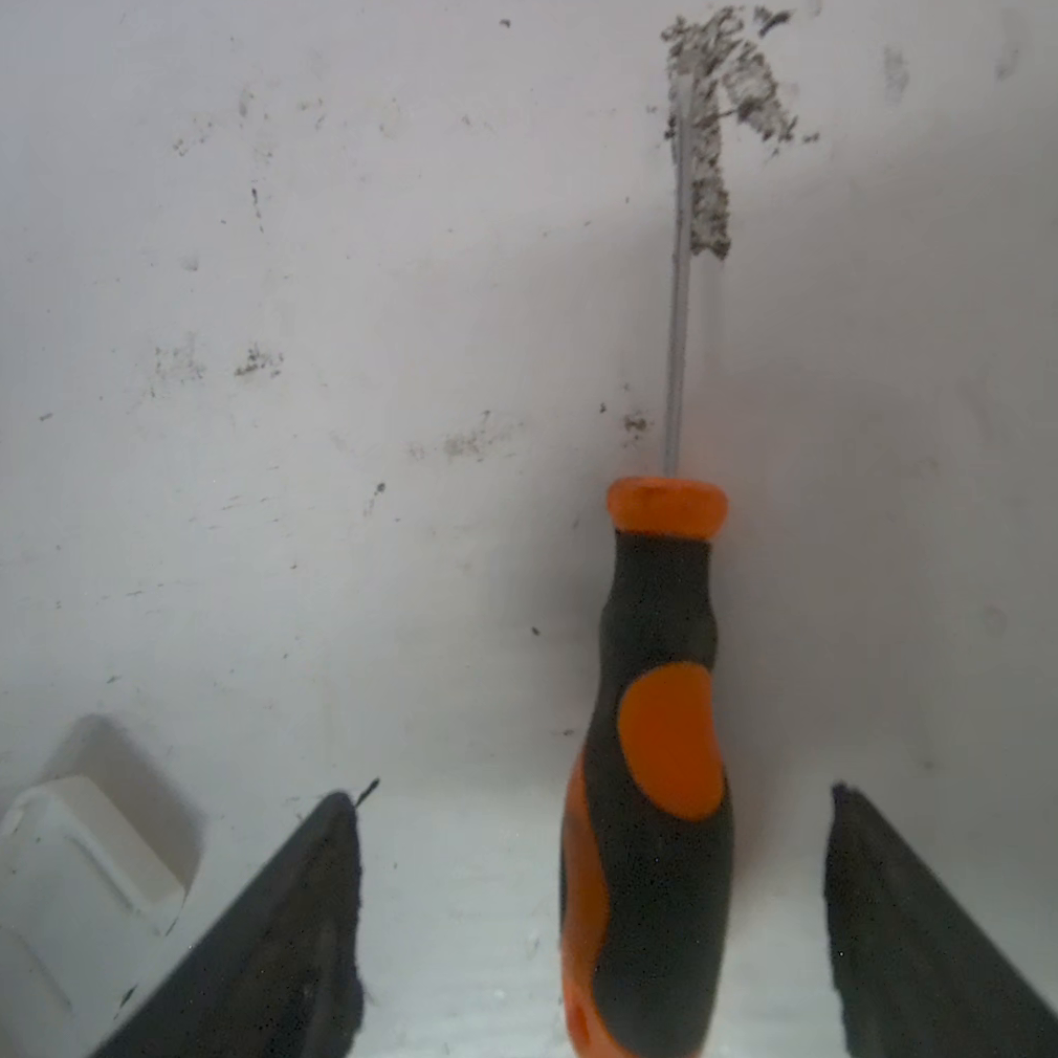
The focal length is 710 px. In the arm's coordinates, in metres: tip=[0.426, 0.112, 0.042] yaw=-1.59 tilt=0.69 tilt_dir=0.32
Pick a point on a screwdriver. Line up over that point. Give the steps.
Screwdriver: at (644, 856)
Where the gripper would land: (600, 810)
Offset right in the image ≈ 0.007 m
Offset up in the image ≈ -0.006 m
Image right, in the arm's axes = (cos(yaw), sin(yaw)) = (cos(-1.59), sin(-1.59)) = (-0.019, -1.000)
Image up, in the arm's axes = (-sin(yaw), cos(yaw)) = (1.000, -0.019)
Move = offset right × image right + offset up × image up = 0.007 × (-0.019, -1.000) + (-0.006) × (1.000, -0.019) = (-0.006, -0.007) m
Target = tip + move = (0.426, 0.112) + (-0.006, -0.007) = (0.420, 0.105) m
Distance to move = √((-0.006)² + (-0.007)²) = 0.009 m
Lined up to begin with (within 0.02 m)? 0.009 < 0.02, so yes
